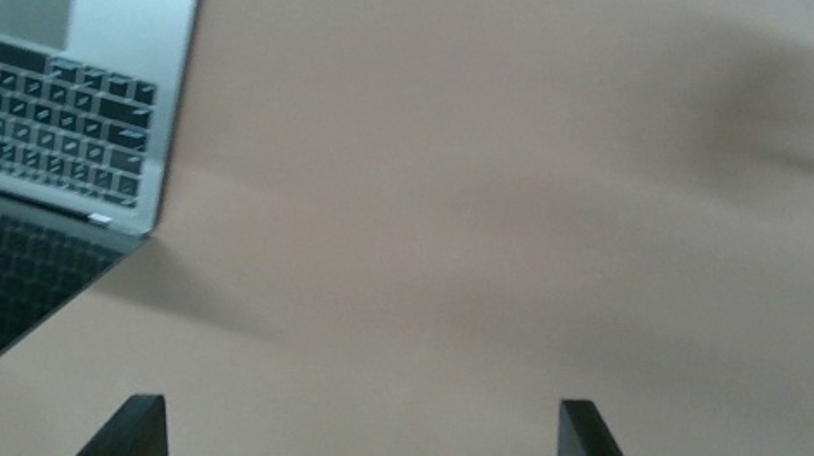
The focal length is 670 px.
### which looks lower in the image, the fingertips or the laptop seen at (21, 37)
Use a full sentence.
The fingertips are lower in the image.

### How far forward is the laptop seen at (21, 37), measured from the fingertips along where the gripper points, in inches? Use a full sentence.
Looking down the gripper's axis, the fingertips are behind the laptop seen at (21, 37) by 13.2in.

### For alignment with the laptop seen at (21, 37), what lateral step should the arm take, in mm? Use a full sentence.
The side-to-side move that centers the gripper on the laptop seen at (21, 37) is 269mm left.

